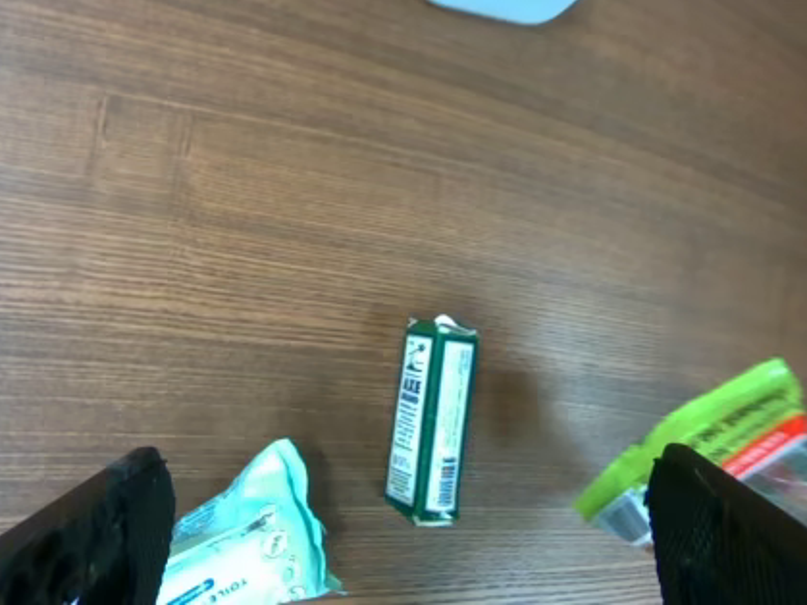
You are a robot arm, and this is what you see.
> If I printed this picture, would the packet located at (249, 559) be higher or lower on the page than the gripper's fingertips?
lower
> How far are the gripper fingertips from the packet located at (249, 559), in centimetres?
~19.6 centimetres
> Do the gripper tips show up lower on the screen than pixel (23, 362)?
yes
